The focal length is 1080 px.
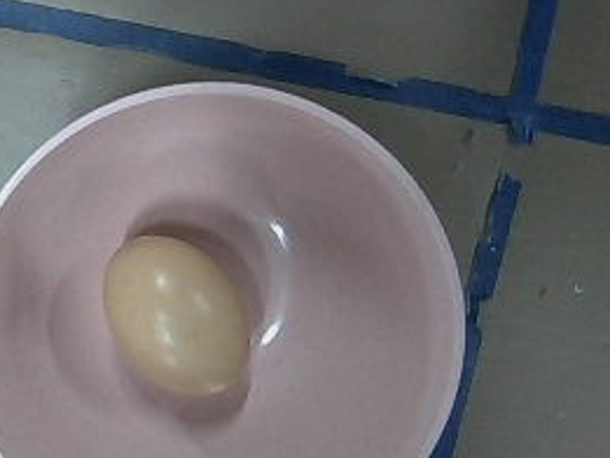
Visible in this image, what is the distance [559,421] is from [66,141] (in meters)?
0.214

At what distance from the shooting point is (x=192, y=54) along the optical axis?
37.0 centimetres

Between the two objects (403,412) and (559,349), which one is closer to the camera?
(403,412)

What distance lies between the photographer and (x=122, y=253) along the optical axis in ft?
1.165

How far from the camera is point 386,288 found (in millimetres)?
350

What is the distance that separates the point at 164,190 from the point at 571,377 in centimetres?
16.2

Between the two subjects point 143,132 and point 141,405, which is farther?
point 141,405

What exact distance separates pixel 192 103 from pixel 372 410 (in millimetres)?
116

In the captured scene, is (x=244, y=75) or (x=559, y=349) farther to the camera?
(x=559, y=349)

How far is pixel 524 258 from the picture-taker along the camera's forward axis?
1.302 ft

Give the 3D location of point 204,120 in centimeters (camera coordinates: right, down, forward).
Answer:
(-3.1, -3.4, 33.3)

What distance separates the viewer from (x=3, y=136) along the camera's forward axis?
369mm

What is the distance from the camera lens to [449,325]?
324mm

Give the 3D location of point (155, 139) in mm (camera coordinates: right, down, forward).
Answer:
(-48, -29, 345)

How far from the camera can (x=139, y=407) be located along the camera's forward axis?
0.377 m

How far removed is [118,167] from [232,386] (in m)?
0.088

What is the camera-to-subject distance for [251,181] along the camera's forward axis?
14.56 inches

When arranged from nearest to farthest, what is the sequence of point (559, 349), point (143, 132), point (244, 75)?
point (143, 132) < point (244, 75) < point (559, 349)

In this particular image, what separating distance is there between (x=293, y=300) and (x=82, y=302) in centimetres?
7.3

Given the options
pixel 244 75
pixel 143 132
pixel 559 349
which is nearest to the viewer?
pixel 143 132

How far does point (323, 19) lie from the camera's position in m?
0.373

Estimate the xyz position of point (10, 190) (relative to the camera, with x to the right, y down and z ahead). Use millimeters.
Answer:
(-84, -11, 302)
